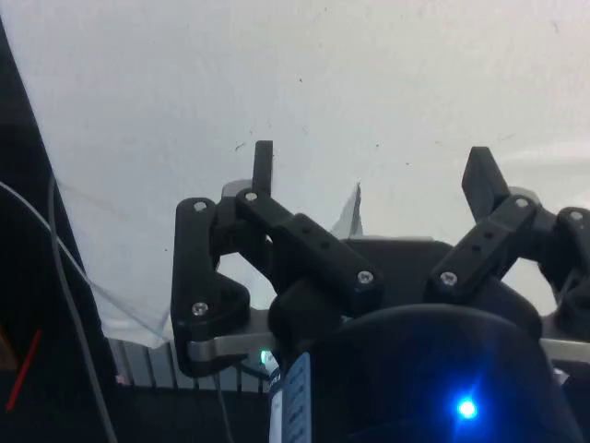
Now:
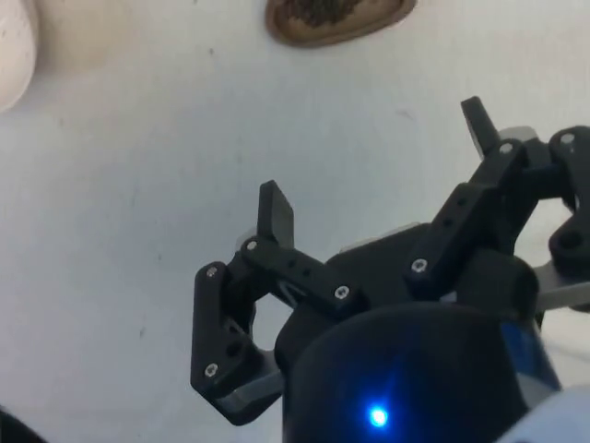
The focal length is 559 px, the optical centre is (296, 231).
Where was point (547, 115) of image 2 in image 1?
out of view
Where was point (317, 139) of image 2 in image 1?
[485, 21]
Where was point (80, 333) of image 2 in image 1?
[184, 133]
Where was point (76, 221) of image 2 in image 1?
[255, 22]
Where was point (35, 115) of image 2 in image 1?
out of view
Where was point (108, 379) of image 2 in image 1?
[176, 188]
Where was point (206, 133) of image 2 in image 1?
out of view
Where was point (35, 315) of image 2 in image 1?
[157, 101]
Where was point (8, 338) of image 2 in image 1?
[116, 116]
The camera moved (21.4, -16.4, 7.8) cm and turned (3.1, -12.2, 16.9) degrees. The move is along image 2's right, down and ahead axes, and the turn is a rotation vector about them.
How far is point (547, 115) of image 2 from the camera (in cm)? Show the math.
Match in image 1: out of view, so can't triangulate
Depth ≈ 42.0 cm
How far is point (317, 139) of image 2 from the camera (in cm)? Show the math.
Match in image 1: (485, 21)
Lens distortion: small
With the camera's turn undone = (485, 21) rotated by (-3.1, 12.2, -16.9) degrees = (549, -29)
Parallax in x = 549 − 317 = 232 px
Pixels from centre = 549 − 296 = 253 px
Depth = (focal length × move right − pixels from centre × move ahead) ÷ parallax = (559 × 21.4 − 253 × 7.8) ÷ 232 = (11962.6 − 1973.4) ÷ 232 = 9989.2 ÷ 232 = 43.1 cm
